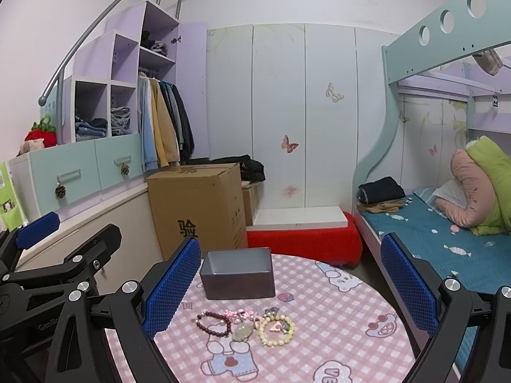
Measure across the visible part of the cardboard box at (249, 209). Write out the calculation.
True size ≈ 27.9 cm
Edge pixels: (249, 225), (250, 184)
Apparent size = √((250 - 249)² + (225 - 184)²) = 41 px
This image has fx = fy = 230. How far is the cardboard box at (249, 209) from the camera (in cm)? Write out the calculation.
Depth = focal length × true size / apparent size = 230 × 27.9 / 41 = 156.5 cm
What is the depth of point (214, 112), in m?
1.651
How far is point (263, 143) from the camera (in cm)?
170.5
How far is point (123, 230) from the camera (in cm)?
83.5
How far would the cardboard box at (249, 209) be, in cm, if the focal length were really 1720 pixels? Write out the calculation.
Depth = focal length × true size / apparent size = 1720 × 27.9 / 41 = 1170.4 cm
